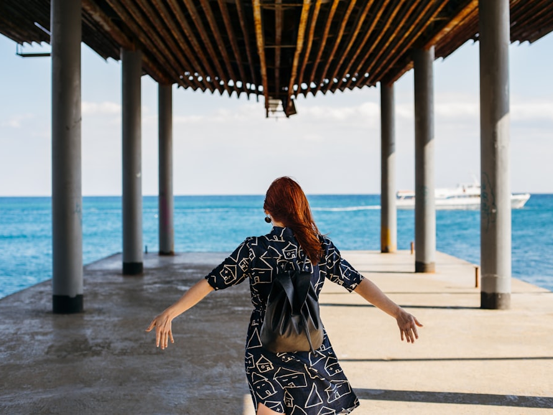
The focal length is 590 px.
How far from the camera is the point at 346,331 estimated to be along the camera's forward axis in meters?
7.53

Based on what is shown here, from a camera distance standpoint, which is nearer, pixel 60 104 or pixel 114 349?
pixel 114 349

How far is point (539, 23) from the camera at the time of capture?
11879 millimetres

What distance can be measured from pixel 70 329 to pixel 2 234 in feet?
154

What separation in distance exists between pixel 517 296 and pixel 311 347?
27.3 ft

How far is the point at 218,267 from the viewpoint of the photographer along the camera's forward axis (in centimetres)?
278

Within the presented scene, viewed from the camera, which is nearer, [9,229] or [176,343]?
[176,343]

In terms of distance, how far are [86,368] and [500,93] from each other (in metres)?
6.76

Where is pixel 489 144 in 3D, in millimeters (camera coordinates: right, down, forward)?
(3204, -946, 8861)

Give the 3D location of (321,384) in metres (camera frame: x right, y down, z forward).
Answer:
(0.21, 0.83, 2.77)

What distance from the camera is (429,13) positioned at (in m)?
11.1

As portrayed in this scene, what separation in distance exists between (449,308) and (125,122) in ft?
28.2

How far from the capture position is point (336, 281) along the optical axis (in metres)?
2.96

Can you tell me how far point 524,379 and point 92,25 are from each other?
10601mm

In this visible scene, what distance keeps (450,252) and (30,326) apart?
27.8 meters

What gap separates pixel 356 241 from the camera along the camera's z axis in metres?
45.7

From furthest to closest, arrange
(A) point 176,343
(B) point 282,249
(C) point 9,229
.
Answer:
(C) point 9,229 → (A) point 176,343 → (B) point 282,249

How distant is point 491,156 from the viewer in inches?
348

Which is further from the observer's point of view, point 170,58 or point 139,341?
point 170,58

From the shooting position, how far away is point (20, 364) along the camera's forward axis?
20.1 feet

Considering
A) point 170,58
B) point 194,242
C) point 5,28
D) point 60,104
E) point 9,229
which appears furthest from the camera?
point 9,229

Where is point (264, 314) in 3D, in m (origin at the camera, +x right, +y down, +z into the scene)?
(-0.06, 0.50, 2.79)

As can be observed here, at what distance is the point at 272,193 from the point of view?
2852 millimetres
